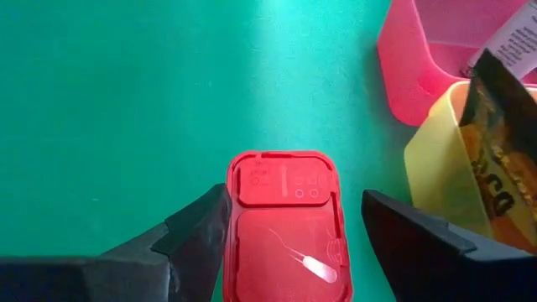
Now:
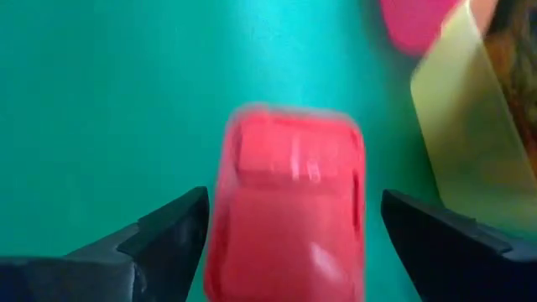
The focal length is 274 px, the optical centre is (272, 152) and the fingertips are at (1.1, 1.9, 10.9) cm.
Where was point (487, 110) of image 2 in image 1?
[460, 180]
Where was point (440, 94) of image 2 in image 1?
[427, 164]
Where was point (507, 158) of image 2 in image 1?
[475, 222]
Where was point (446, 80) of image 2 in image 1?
[432, 155]
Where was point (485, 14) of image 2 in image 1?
[462, 107]
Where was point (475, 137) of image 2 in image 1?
[452, 204]
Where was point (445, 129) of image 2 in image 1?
[430, 194]
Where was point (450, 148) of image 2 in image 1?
[432, 208]
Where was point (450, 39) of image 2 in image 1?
[434, 122]
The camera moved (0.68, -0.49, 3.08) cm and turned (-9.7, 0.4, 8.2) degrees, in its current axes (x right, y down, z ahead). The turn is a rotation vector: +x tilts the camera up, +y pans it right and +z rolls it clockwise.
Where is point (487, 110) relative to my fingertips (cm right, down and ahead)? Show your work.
Match in image 1: (460, 180)
Lens distortion: small
With the camera's turn undone = (460, 180) rotated by (9.7, -0.4, -8.2) degrees = (457, 107)
Parallax in x = 457 - 487 = -30 px
Pixels from centre = 457 - 272 = 185 px
Depth = (focal length × move right - pixels from centre × move ahead) / parallax = (274 × 0.68 - 185 × 3.08) / (-30) = (186.32 - 569.8) / (-30) = -383.48 / (-30) = 12.8 cm
Right of the camera ≈ 10.2 cm
Down from the camera ≈ -2.0 cm
From the fingertips = (right, down, depth) - fingertips = (10.2, -2.0, 12.8) - (1.1, 1.9, 10.9) = (9.1, -3.9, 1.9) cm
Would closing now pinch that exact spot? no
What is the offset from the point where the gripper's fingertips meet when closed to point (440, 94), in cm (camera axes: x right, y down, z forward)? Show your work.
Match in image 1: (427, 164)
Lens distortion: small
With the camera's turn undone = (427, 164) rotated by (9.7, -0.4, -8.2) degrees = (423, 95)
Parallax in x = 423 - 440 = -17 px
Pixels from centre = 423 - 272 = 151 px
Depth = (focal length × move right - pixels from centre × move ahead) / parallax = (274 × 0.68 - 151 × 3.08) / (-17) = (186.32 - 465.08) / (-17) = -278.76 / (-17) = 16.4 cm
Right of the camera = (x - centre x) × depth / focal length = (440 - 272) × 16.4 / 274 = 10.1 cm
Down from the camera = (y - centre y) × depth / focal length = (94 - 152) × 16.4 / 274 = -3.5 cm
From the fingertips = (right, down, depth) - fingertips = (10.1, -3.5, 16.4) - (1.1, 1.9, 10.9) = (9.0, -5.4, 5.5) cm
Would closing now pinch that exact spot? no
